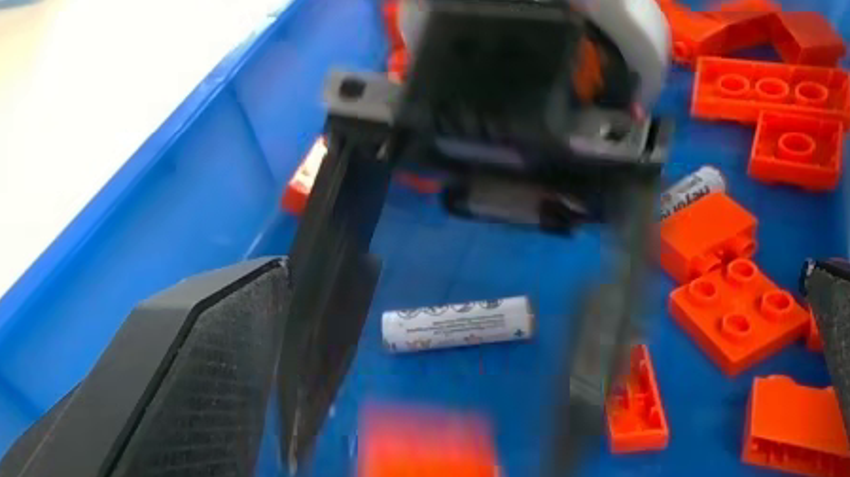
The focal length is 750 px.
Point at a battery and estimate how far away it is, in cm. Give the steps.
Position in the image: (493, 318)
Edges: (383, 333), (532, 317)
Size in the image = √((532 - 383)² + (333 - 317)²) = 150 px
Physical size ≈ 4.6 cm
Depth = focal length · physical size / size in the image = 750 · 4.6 / 150 = 23.0 cm
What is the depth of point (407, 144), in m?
0.167
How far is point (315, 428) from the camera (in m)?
0.172
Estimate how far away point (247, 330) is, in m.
0.085
